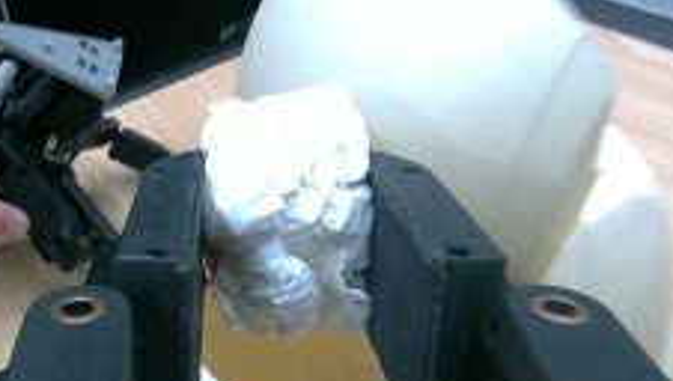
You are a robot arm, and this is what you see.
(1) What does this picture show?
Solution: A black gripper holds a crumpled white wad in front of a large, rounded, off-white plastic object on a wood-look surface, with some dark mechanical equipment at the left.
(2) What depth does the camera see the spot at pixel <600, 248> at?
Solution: about 13.4cm
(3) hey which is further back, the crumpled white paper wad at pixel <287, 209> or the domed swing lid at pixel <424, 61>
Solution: the domed swing lid
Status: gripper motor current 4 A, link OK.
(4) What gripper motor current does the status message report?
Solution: The reported gripper motor current is 4 A.
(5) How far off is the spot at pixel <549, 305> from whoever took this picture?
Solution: about 7.6cm
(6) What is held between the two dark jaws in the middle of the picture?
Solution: A crumpled white wad
